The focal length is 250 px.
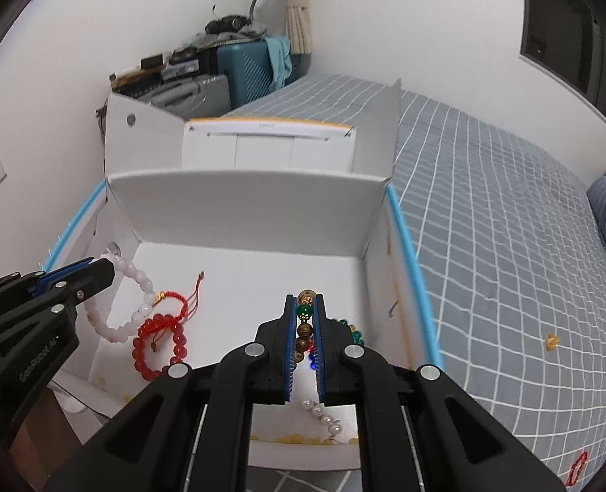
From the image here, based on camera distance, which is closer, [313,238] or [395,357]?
[395,357]

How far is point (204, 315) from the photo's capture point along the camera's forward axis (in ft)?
0.809

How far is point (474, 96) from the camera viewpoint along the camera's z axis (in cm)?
70.6

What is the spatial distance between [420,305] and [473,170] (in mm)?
609

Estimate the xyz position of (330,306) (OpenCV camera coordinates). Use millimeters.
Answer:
(30, 66, 261)

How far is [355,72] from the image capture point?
919 mm

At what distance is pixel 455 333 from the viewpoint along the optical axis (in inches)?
9.10

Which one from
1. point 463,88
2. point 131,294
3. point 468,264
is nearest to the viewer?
point 131,294

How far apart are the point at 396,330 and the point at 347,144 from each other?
36.1 cm

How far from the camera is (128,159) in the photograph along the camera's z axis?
0.846 ft

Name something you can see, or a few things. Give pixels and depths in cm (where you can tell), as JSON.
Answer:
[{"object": "grey checked bedspread", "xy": [499, 222], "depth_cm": 38.8}, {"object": "brown bead bracelet", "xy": [304, 334]}, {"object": "pearl strand", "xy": [324, 415]}, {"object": "red bead bracelet", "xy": [157, 350]}, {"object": "red cord bracelet", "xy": [177, 298]}]

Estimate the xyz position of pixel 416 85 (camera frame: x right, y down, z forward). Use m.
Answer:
(0.497, -0.706, 0.823)

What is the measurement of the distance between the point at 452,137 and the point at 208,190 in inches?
31.12

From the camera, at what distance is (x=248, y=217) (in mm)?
267

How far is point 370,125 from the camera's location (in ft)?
1.049

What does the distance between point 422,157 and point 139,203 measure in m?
0.616

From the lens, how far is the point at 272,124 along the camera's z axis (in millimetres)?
416

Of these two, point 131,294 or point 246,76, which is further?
point 246,76
